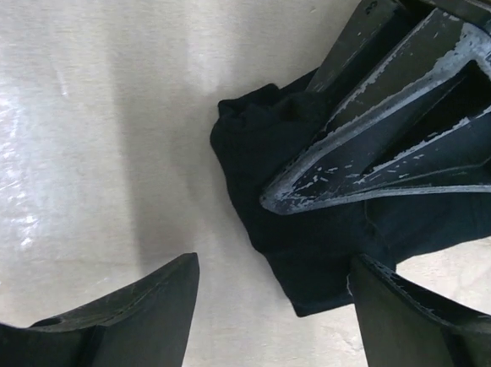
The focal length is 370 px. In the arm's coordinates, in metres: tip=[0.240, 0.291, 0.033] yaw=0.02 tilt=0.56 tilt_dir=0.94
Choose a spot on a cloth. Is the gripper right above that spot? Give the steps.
Cloth: at (393, 228)
Going straight down, the gripper lands at: (273, 259)
Error right in the image ≈ 0.064 m
Error up in the image ≈ -0.001 m
Image right, in the arm's axes = (cos(yaw), sin(yaw)) = (cos(0.02), sin(0.02)) = (1.000, 0.020)
Image up, in the arm's axes = (-sin(yaw), cos(yaw)) = (-0.020, 1.000)
Move = error right × image right + error up × image up = 0.064 × (1.000, 0.020) + (-0.001) × (-0.020, 1.000) = (0.064, 0.000) m
Goal = tip + move = (0.240, 0.291) + (0.064, 0.000) = (0.304, 0.291) m
Length of the move = √(0.064² + 0.000²) = 0.064 m
Lined up (within 0.02 m)? 0.064 ≥ 0.02, so no
